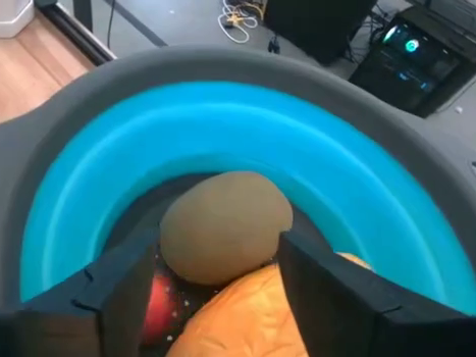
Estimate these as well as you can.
State the distance between the gripper fingertips and the blue bowl seen at (72, 174).
A) 11.1 cm
B) 7.0 cm
B)
